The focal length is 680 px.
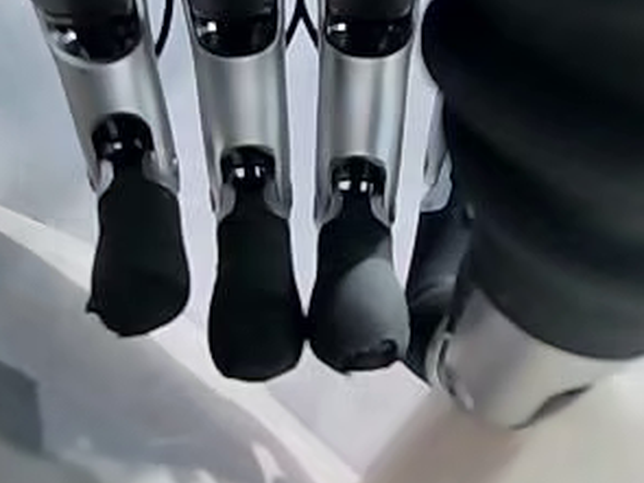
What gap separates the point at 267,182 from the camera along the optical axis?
0.451ft

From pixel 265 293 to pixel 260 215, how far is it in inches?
0.79

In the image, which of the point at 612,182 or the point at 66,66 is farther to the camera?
the point at 66,66

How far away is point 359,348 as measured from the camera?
11.5 centimetres

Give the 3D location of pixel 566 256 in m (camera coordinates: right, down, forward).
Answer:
(0.025, 0.002, 0.070)

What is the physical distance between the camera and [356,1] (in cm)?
10.8

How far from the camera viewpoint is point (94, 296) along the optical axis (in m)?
0.12

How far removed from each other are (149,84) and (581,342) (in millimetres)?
86

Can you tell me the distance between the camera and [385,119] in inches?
4.90

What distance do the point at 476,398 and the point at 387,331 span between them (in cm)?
1.9

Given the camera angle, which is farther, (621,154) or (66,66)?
(66,66)

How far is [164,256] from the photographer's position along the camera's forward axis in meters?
0.12

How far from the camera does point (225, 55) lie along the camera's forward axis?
0.12 metres

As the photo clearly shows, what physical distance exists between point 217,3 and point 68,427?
72 millimetres

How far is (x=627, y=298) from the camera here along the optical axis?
0.230 ft

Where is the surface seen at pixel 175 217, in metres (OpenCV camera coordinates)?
(-0.028, -0.004, 0.130)

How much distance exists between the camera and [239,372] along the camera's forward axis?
12.1 centimetres

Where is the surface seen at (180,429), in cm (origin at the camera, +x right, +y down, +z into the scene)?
(-2.8, 3.8, 13.4)

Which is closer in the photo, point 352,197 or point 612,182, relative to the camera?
point 612,182

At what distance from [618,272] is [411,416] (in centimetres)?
10.4

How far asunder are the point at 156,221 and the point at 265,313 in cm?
2.8
